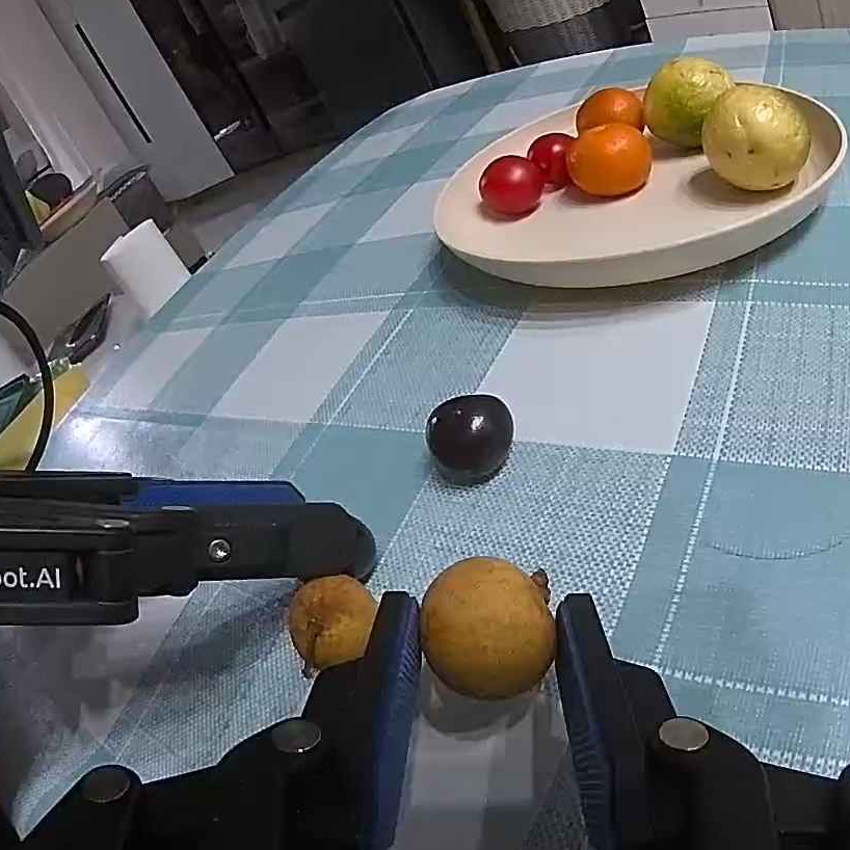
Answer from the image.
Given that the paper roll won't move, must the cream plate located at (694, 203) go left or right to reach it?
left
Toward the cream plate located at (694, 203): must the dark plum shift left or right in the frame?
right
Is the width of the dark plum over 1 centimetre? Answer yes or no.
yes
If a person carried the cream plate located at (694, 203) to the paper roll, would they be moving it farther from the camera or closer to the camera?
farther
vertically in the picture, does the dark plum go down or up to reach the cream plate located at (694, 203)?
up
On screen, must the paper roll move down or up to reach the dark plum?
down
